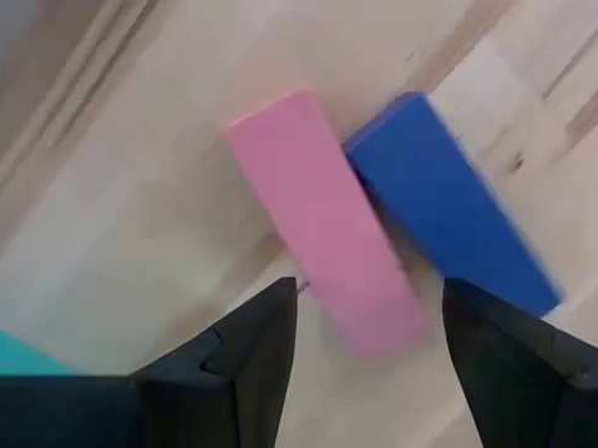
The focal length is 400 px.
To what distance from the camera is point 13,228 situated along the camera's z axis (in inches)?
4.42

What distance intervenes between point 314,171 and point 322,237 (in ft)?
0.05

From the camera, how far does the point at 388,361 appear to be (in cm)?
12.6

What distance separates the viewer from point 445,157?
0.314ft

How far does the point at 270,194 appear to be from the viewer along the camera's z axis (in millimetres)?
95

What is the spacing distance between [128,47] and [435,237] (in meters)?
0.09

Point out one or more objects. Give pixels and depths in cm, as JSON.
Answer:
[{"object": "pink block", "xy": [315, 213], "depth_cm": 9.6}, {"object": "blue block", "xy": [454, 204], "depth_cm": 9.9}]

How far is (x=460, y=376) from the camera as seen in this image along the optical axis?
0.299ft

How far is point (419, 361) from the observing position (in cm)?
12.6

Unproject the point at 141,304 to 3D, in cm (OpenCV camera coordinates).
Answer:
(-4.4, 2.3, 11.9)

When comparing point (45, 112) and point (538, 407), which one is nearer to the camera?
point (538, 407)

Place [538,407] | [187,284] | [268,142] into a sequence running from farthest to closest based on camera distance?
[187,284] > [268,142] > [538,407]

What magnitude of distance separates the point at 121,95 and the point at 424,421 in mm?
134

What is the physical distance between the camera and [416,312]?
0.334 ft

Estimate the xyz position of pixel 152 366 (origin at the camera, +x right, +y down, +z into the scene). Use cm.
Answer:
(-2.2, 2.2, 6.4)

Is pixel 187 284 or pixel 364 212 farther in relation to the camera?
pixel 187 284

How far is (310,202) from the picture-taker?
0.10m

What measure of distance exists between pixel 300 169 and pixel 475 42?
5.7 centimetres
